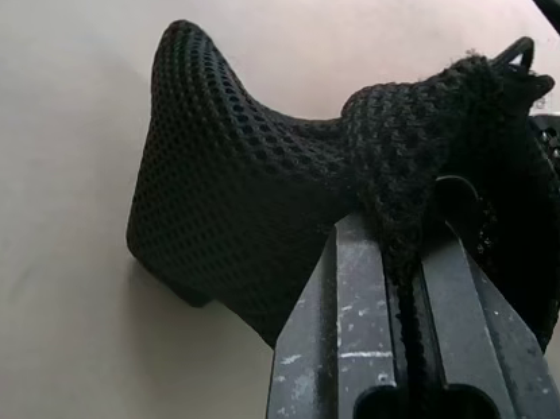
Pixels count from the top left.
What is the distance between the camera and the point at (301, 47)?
About 27.7 cm.

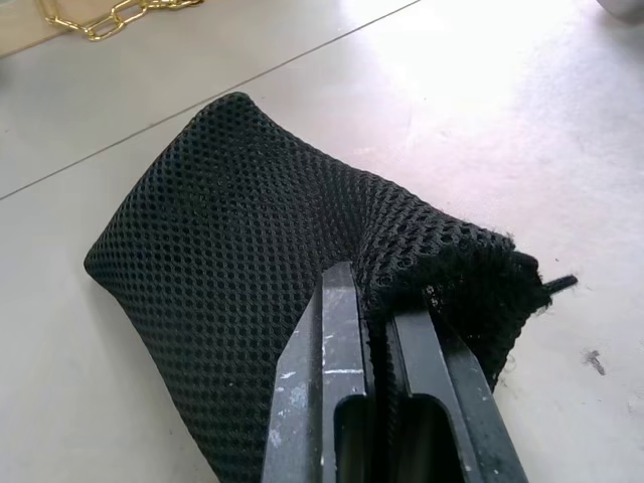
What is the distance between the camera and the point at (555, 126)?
About 20.2 cm.

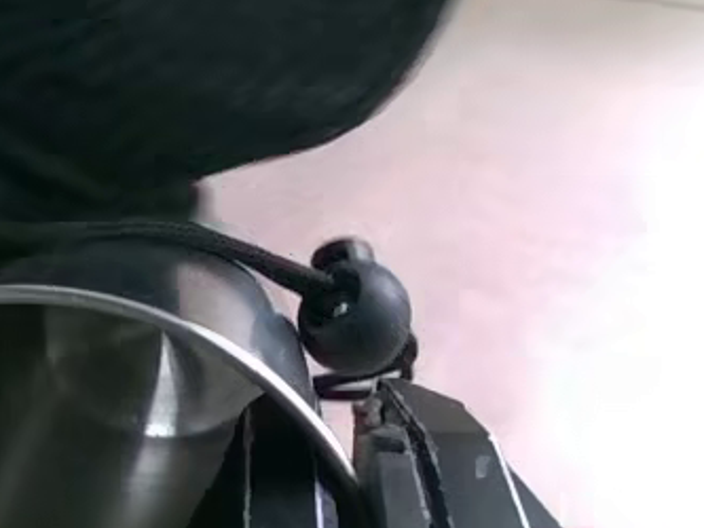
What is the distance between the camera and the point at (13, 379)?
About 10.6 cm.

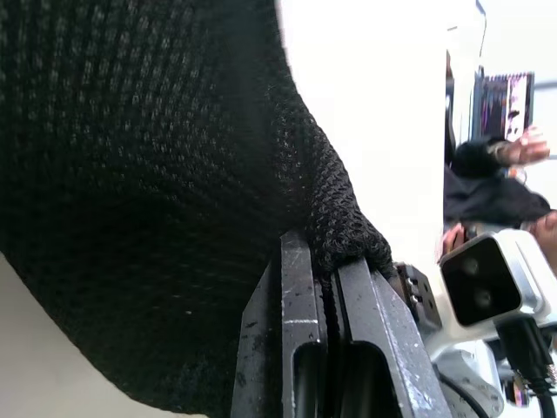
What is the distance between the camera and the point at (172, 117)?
About 9.0 cm.

